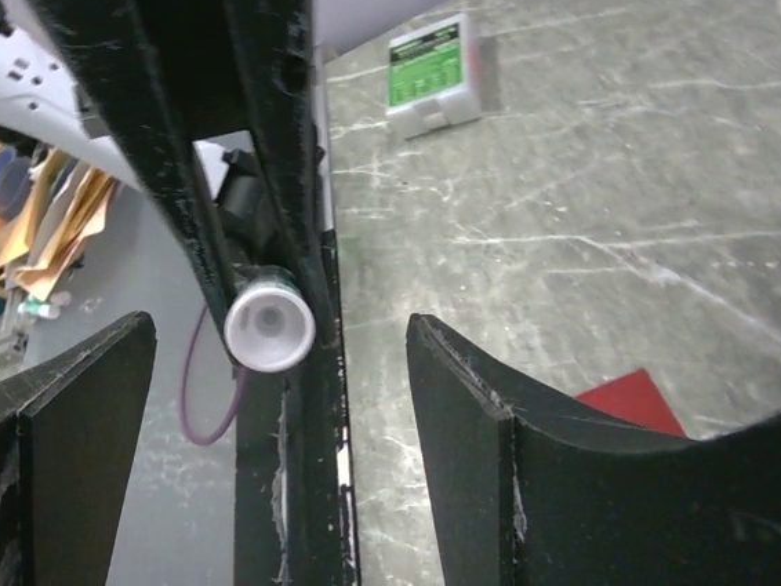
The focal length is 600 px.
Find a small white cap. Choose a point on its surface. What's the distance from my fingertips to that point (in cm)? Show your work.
Where the fingertips would meet: at (281, 327), depth ≈ 14.9 cm
Small white cap: at (271, 317), depth ≈ 13.8 cm
Ahead = object depth − fingertip depth = 13.8 − 14.9 = -1.1 cm
Right of the fingertips ≈ -0.2 cm
Down from the fingertips ≈ -0.4 cm
Distance = √(ahead² + right² + down²) = √((-1.1)² + (-0.2)² + (-0.4)²) = 1.2 cm
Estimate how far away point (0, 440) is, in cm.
7.6
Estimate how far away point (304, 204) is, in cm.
15.7
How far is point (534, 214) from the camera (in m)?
0.501
